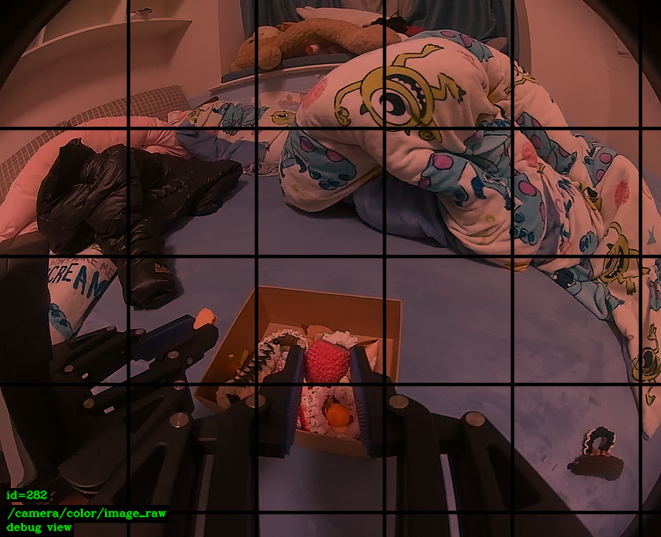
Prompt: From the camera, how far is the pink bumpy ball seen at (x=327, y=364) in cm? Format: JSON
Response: {"value_cm": 11.7}

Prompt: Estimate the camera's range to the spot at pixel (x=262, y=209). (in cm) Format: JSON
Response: {"value_cm": 71.9}

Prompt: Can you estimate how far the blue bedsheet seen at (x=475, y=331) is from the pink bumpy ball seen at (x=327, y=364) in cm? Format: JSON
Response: {"value_cm": 33.0}

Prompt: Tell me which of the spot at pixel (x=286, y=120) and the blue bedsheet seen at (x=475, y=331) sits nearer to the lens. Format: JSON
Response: {"value": "blue bedsheet seen at (x=475, y=331)"}

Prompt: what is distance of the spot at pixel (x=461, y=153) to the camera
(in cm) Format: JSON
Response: {"value_cm": 39.6}

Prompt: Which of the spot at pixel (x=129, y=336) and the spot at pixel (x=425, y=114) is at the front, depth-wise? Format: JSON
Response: {"value": "spot at pixel (x=129, y=336)"}

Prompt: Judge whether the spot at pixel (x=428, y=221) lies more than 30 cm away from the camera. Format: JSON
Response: {"value": true}

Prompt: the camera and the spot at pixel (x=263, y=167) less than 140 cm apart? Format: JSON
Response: {"value": true}

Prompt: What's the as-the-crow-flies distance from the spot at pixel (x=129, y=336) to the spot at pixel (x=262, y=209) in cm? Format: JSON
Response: {"value_cm": 64.5}

